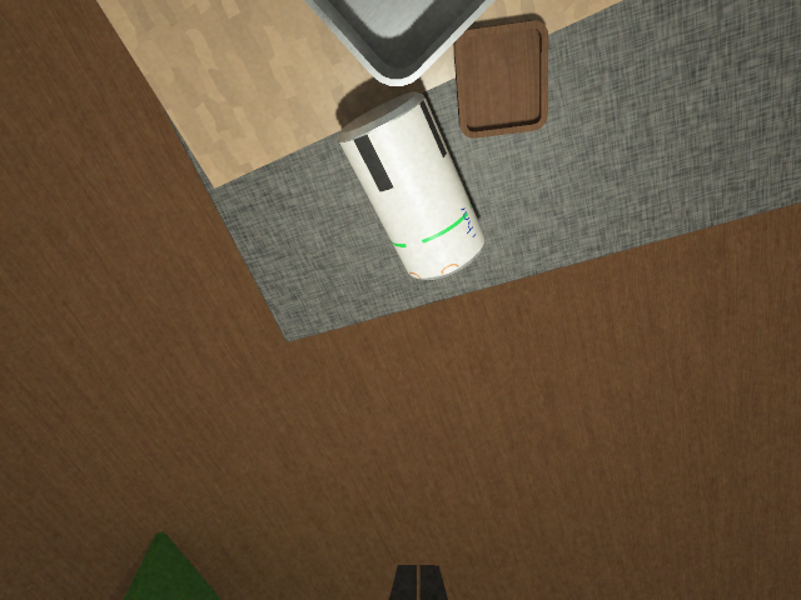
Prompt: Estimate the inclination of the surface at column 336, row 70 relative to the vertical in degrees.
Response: 90

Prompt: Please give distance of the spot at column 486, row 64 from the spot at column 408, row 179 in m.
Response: 0.104

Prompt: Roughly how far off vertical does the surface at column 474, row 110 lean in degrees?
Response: 90

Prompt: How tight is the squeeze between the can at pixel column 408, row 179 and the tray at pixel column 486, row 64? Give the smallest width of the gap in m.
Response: 0.018

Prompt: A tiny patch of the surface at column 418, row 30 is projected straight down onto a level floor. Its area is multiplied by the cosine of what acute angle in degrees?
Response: 0

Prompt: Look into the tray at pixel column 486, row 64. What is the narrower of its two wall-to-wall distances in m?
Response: 0.054

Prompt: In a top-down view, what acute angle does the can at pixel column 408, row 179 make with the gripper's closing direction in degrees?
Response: 66

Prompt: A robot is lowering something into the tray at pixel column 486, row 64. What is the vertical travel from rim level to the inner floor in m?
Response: 0.008

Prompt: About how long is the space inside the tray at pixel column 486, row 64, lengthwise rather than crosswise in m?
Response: 0.062

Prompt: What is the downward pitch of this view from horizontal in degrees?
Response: 60

